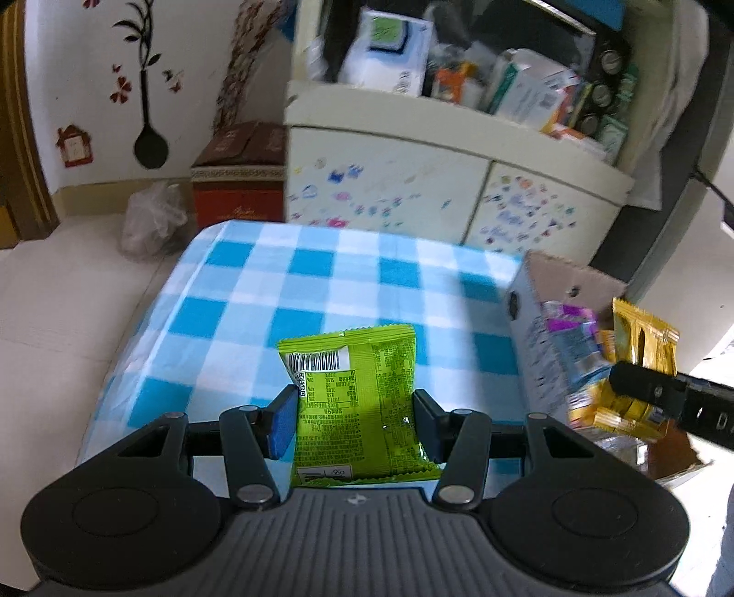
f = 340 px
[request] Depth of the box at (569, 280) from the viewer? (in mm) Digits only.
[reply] 378
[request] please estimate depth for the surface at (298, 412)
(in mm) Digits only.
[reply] 141
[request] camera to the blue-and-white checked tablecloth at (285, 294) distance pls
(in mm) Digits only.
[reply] 376
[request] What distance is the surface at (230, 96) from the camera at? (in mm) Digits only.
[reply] 678
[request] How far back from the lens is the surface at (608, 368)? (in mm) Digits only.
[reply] 248
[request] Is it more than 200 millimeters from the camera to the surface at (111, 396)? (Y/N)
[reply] Y
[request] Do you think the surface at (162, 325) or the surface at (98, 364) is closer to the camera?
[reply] surface at (162, 325)
